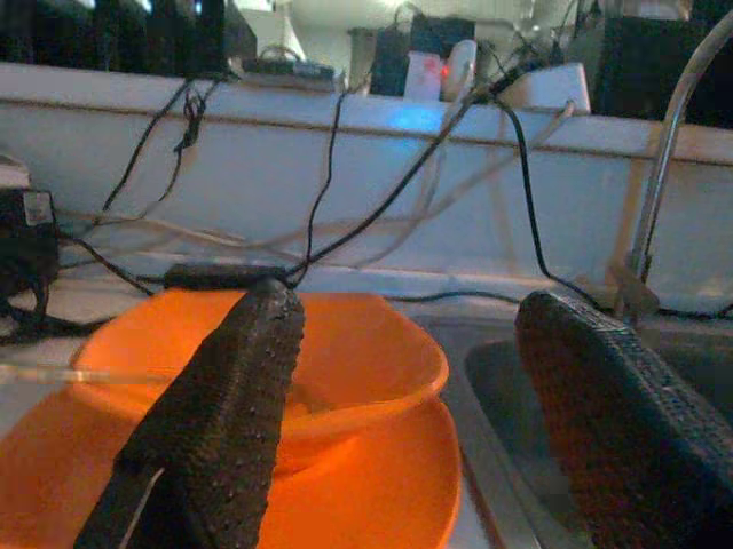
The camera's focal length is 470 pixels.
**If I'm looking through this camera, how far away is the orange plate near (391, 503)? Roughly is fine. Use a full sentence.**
The distance between the lens and the orange plate near (391, 503) is 0.23 metres.

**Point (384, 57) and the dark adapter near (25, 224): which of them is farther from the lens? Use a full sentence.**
Comparing how far point (384, 57) and the dark adapter near (25, 224) are from the camera, the farther is point (384, 57).

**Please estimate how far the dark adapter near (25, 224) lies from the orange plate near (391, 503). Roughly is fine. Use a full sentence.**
The vector from the dark adapter near (25, 224) to the orange plate near (391, 503) has a length of 0.49 metres.

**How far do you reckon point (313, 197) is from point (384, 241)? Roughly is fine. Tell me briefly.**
The estimated distance from point (384, 241) to point (313, 197) is 0.10 metres.

